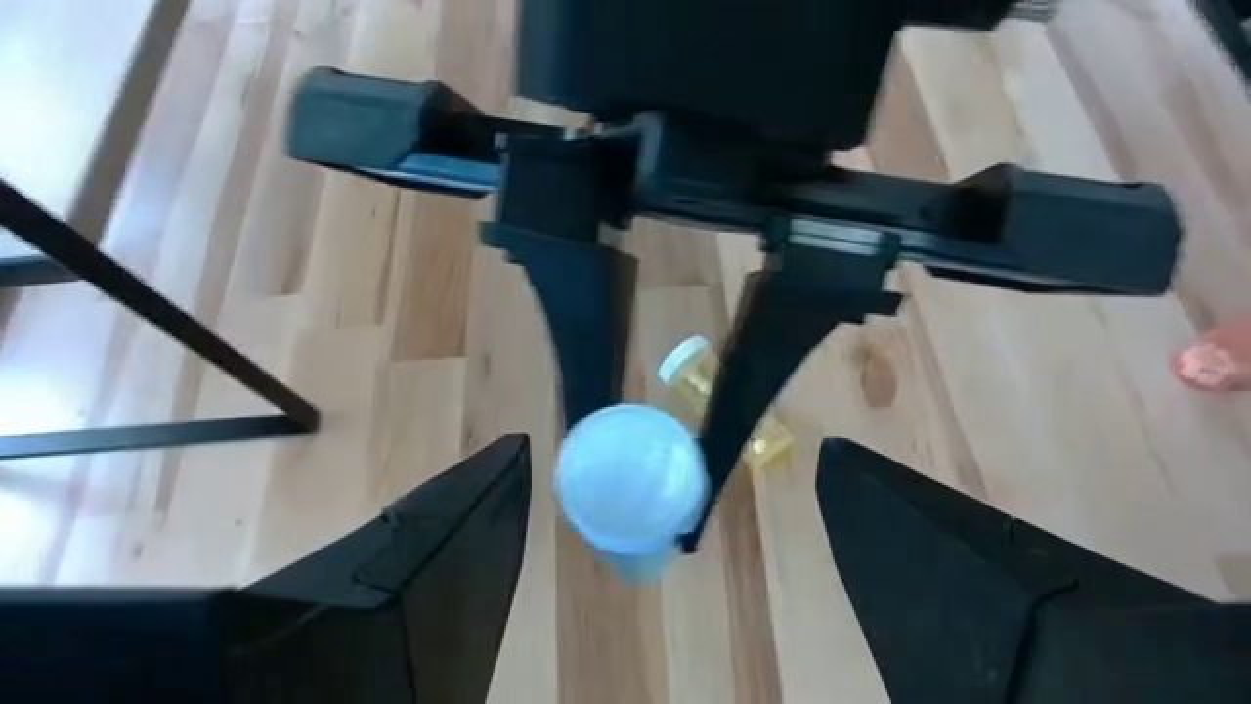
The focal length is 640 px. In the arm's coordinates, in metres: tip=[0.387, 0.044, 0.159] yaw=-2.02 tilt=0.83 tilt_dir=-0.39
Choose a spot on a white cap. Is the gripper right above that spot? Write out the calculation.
White cap: pixel (632, 478)
Spot straight below the gripper: (688, 467)
Gap right in the image ~ -0.010 m
Gap up in the image ~ -0.003 m
Image right, in the arm's axes = (cos(yaw), sin(yaw)) = (cos(-2.02), sin(-2.02)) = (-0.434, -0.901)
Image up, in the arm's axes = (-sin(yaw), cos(yaw)) = (0.901, -0.434)
Move = gap right * image right + gap up * image up = -0.010 * (-0.434, -0.901) + (-0.003) * (0.901, -0.434) = (0.002, 0.010) m
New position = tip + move = (0.387, 0.044) + (0.002, 0.010) = (0.389, 0.054) m
Length of the move = sqrt(0.002**2 + 0.010**2) = 0.010 m
Lined up (within 0.02 m)? 0.010 < 0.02, so yes
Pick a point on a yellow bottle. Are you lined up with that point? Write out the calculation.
Yellow bottle: pixel (689, 368)
Spot straight below the gripper: (688, 467)
Gap right in the image ~ 0.006 m
Gap up in the image ~ 0.093 m
Image right, in the arm's axes = (cos(yaw), sin(yaw)) = (cos(-2.02), sin(-2.02)) = (-0.434, -0.901)
Image up, in the arm's axes = (-sin(yaw), cos(yaw)) = (0.901, -0.434)
Move = gap right * image right + gap up * image up = 0.006 * (-0.434, -0.901) + 0.093 * (0.901, -0.434) = (0.081, -0.046) m
New position = tip + move = (0.387, 0.044) + (0.081, -0.046) = (0.468, -0.002) m
Length of the move = sqrt(0.081**2 + (-0.046)**2) = 0.093 m
Lined up (within 0.02 m)? 0.093 >= 0.02, so no
